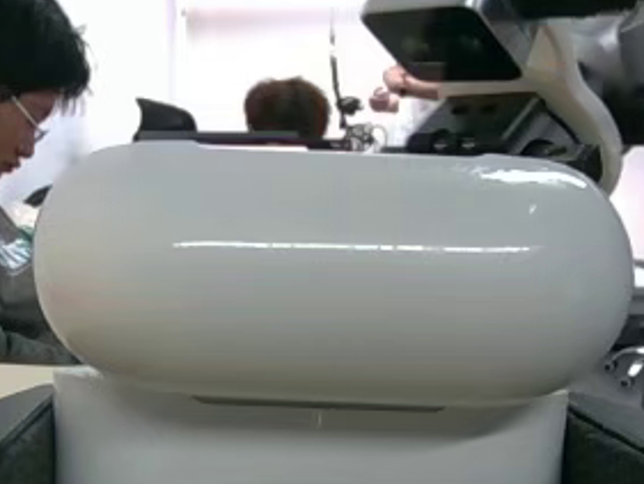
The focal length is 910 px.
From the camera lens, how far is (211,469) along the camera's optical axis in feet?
0.28

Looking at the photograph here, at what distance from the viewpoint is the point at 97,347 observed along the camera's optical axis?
0.08 meters

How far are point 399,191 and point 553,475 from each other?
3.3cm

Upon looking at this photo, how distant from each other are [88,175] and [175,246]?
0.01 m

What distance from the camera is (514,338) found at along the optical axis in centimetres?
7.9

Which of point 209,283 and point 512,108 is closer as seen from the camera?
point 209,283

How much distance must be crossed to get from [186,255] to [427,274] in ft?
0.07

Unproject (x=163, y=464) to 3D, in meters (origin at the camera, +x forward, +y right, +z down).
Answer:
(0.084, -0.015, 0.021)

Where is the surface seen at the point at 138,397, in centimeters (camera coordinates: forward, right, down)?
(8.5, -1.8, 1.5)

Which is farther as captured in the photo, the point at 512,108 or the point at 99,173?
the point at 512,108

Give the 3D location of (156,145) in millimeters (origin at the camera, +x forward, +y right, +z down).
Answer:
(87, -16, -9)

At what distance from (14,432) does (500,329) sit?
44 mm

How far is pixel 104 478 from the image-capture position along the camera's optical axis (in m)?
0.09

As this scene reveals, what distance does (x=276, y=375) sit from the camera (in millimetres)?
79

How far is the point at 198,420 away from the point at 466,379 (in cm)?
2.5

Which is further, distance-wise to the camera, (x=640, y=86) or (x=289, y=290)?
(x=640, y=86)

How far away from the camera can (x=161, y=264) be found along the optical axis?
0.08 m

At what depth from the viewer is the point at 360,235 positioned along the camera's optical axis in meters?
0.08

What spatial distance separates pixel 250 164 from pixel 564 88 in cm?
26.4

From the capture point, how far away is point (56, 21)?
3.534 ft

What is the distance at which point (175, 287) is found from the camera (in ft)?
0.25
